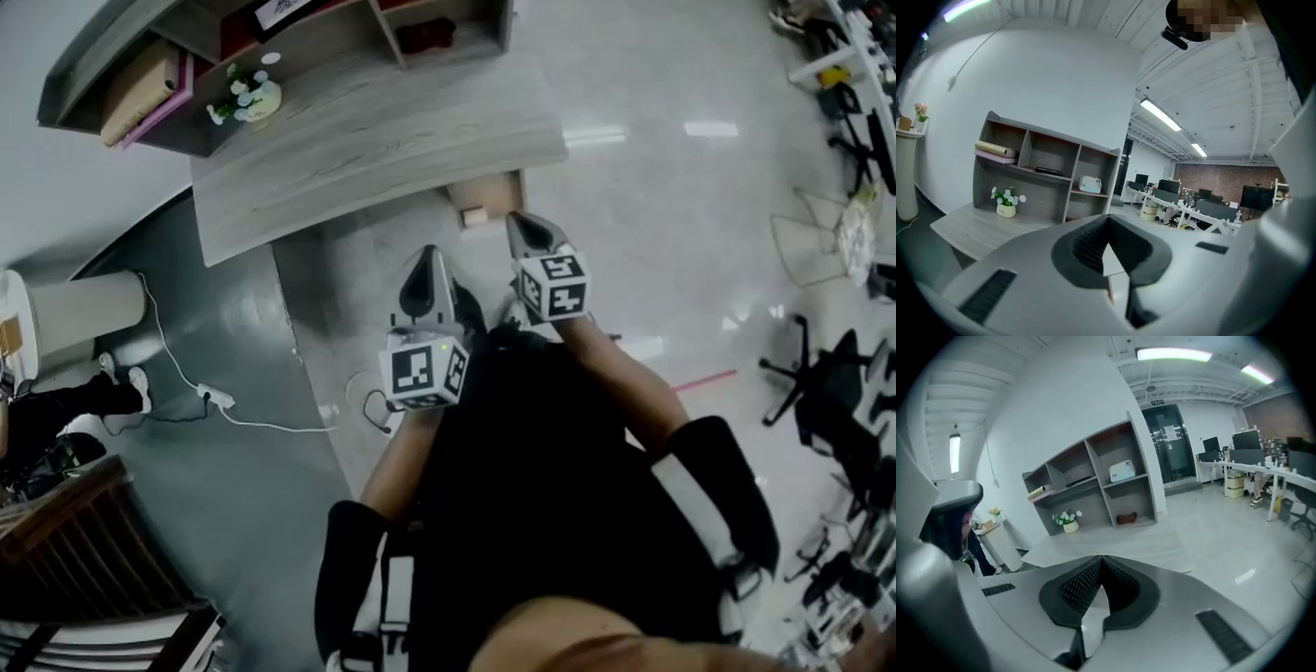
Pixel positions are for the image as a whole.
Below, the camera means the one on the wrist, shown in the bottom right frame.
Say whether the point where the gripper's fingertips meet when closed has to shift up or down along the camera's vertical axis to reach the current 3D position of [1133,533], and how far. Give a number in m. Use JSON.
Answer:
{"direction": "down", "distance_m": 0.087}

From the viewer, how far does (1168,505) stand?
81.03 inches

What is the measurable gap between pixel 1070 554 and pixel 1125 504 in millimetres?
445

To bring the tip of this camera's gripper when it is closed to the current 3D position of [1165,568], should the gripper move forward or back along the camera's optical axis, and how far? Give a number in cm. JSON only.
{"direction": "forward", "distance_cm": 14.5}

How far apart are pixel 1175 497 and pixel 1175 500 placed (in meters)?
0.223

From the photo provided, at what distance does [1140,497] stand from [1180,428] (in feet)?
11.122

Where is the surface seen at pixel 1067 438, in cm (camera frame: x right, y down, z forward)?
(-25.0, -46.0, 56.9)

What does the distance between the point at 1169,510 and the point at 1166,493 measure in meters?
0.909

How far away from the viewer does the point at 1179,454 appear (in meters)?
2.372

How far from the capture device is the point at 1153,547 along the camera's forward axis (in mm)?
355

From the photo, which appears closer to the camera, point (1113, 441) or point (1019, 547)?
point (1113, 441)

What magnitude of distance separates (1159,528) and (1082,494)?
0.541m

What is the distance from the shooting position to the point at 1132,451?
51.4 cm

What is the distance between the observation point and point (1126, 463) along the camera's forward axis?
481 millimetres

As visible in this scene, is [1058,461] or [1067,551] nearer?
[1067,551]

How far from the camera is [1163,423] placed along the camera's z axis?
2.170m

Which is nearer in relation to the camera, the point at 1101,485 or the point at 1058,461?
the point at 1101,485

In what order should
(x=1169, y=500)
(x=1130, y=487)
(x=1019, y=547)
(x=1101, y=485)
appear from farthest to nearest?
(x=1169, y=500)
(x=1019, y=547)
(x=1130, y=487)
(x=1101, y=485)

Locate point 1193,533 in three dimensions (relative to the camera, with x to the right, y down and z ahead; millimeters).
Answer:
(1235, 374, 1066)

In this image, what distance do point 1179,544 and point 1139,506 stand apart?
349 mm

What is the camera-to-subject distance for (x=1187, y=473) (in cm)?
249.0

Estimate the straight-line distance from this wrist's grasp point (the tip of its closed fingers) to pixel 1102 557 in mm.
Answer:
8

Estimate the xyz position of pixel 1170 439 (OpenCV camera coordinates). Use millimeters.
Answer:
(1988, -1996, 2298)

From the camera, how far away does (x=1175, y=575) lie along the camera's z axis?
0.055 m

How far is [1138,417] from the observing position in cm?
43.4

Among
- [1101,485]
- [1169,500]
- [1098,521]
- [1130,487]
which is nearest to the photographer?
[1101,485]

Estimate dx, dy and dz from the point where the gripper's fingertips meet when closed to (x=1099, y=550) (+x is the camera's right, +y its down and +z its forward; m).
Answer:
(-0.013, 0.160, 0.339)
